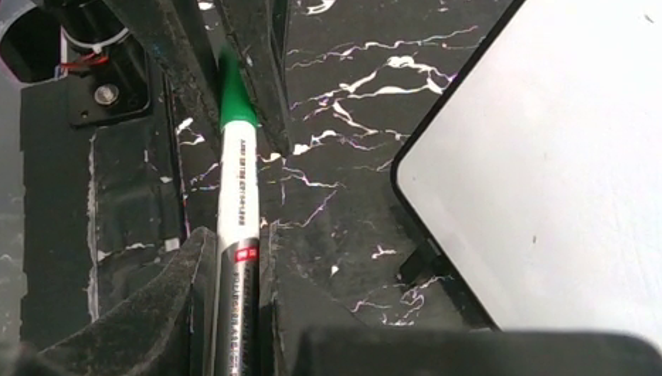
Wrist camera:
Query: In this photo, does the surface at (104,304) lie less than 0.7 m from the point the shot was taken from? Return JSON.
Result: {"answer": true}
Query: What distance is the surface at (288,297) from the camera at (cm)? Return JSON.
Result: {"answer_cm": 10.1}
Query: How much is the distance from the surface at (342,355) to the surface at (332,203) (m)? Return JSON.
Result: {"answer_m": 0.405}
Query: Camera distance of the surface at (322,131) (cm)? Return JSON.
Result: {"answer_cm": 46.7}
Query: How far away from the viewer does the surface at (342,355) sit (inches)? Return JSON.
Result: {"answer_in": 1.4}
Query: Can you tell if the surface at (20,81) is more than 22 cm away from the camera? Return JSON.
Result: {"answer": true}
